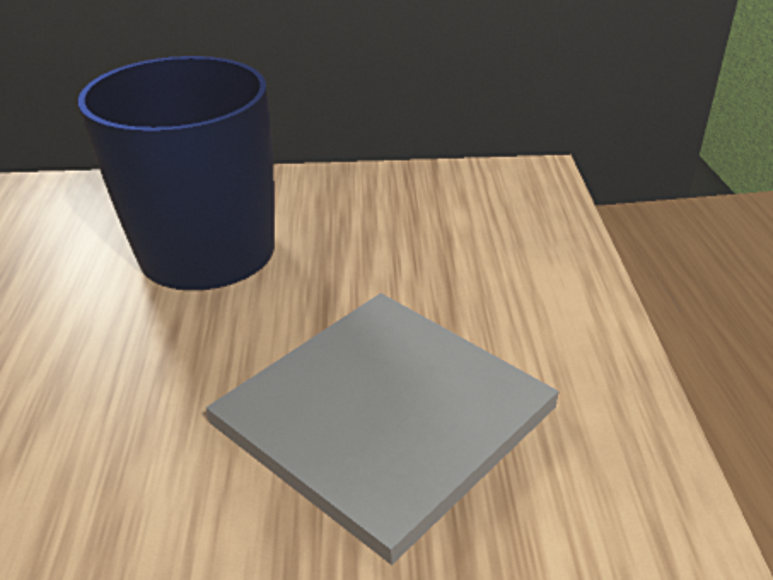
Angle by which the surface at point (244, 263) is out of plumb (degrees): 7
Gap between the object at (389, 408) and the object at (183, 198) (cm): 7
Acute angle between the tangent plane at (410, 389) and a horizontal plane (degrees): 0
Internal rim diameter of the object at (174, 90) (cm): 8
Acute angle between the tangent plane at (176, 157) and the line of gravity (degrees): 1
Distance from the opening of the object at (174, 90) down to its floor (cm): 9
